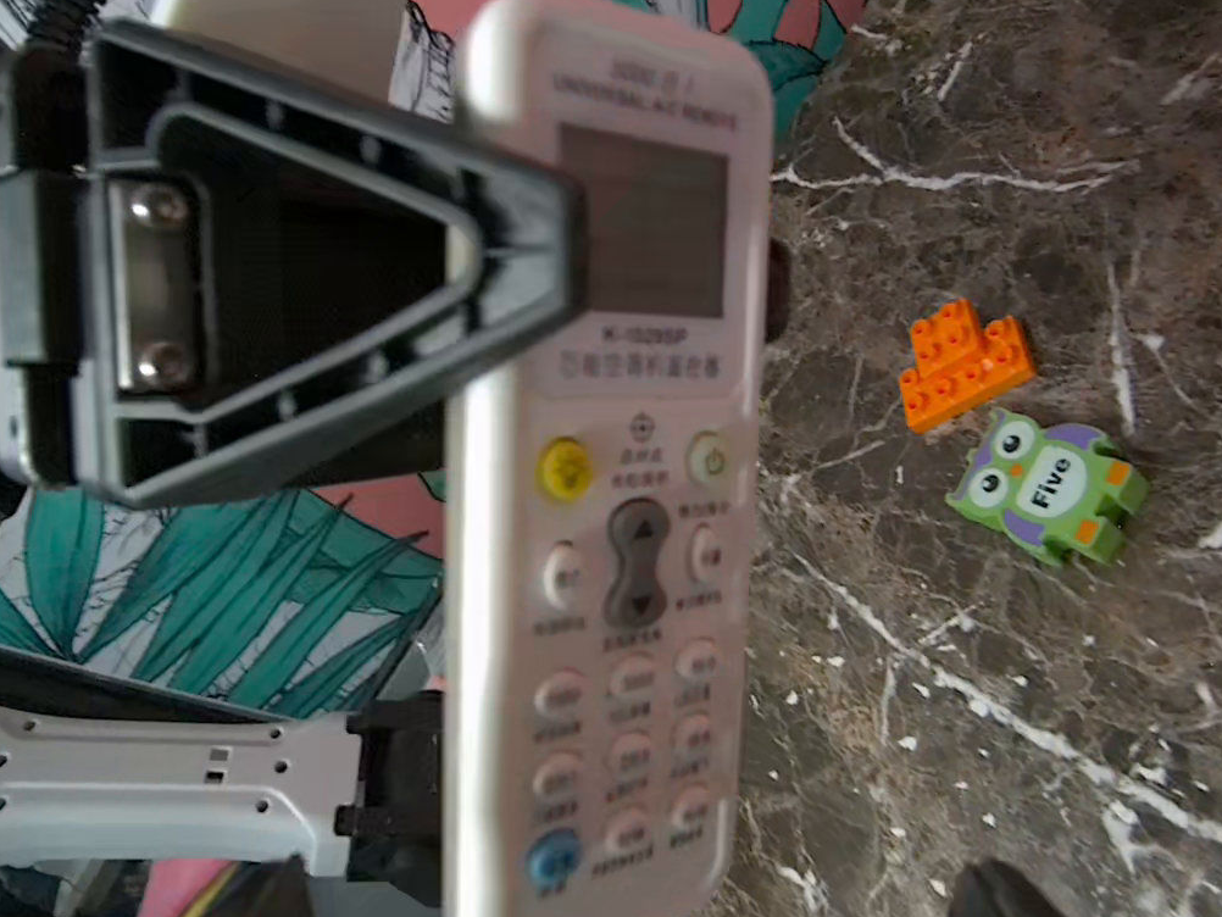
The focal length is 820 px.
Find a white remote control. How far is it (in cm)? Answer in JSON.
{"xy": [603, 439], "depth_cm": 11.4}
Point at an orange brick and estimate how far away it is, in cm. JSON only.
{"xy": [968, 368], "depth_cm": 40.7}
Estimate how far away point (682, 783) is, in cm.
12.8
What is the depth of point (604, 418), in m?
0.113
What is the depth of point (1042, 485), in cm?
35.0
